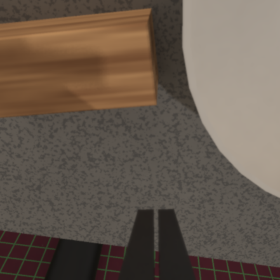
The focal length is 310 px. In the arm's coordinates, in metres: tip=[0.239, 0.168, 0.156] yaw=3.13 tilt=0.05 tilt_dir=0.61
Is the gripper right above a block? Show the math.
Block: pixel (59, 65)
Where the gripper would land: (159, 121)
Error right in the picture ≈ -0.044 m
Error up in the picture ≈ 0.050 m
Picture right, in the arm's axes = (cos(yaw), sin(yaw)) = (cos(3.13), sin(3.13)) = (-1.000, 0.012)
Picture up, in the arm's axes = (-sin(yaw), cos(yaw)) = (-0.012, -1.000)
Move = error right · picture right + error up · picture up = -0.044 · (-1.000, 0.012) + 0.050 · (-0.012, -1.000) = (0.043, -0.051) m
Target = tip + move = (0.239, 0.168) + (0.043, -0.051) = (0.282, 0.117) m
Length of the move = √(0.043² + (-0.051)²) = 0.067 m
Lined up (within 0.02 m)? 0.067 ≥ 0.02, so no
